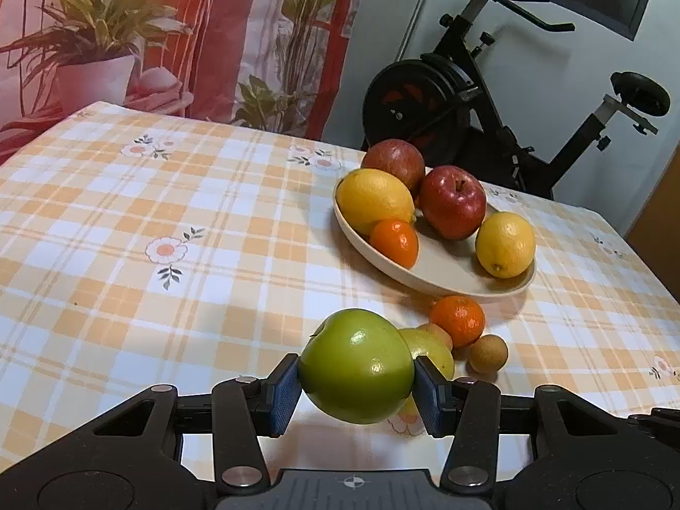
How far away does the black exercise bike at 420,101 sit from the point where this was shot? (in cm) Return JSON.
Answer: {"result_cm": 130.0}
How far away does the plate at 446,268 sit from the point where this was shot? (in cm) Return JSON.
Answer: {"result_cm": 32.0}
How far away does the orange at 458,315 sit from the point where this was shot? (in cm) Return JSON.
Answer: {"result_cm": 24.1}
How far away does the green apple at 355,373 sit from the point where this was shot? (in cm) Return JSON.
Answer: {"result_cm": 12.5}
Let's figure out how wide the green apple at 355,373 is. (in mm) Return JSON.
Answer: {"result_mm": 40}
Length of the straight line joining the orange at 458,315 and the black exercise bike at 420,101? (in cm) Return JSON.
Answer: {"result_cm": 125.9}
